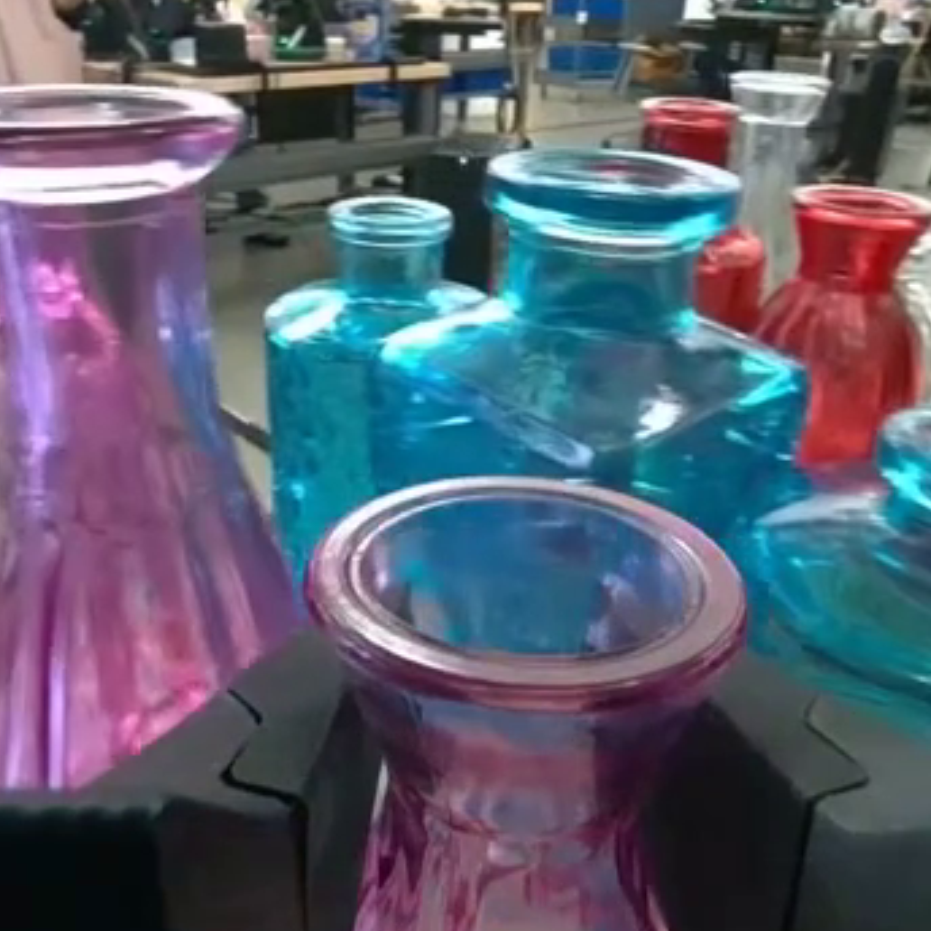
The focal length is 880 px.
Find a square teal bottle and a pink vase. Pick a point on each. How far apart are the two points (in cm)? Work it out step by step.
Square teal bottle: pixel (334, 318), depth ≈ 20.8 cm
Pink vase: pixel (142, 599), depth ≈ 11.5 cm
Offset across the image ≈ 5.5 cm
Depth offset = 20.8 - 11.5 = 9.3 cm
Total distance = √(offset across the image² + depth offset²) = √(5.5² + 9.3²) = 10.8 cm
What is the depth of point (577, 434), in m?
0.147
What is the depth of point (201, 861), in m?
0.042
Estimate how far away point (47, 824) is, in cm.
3.5
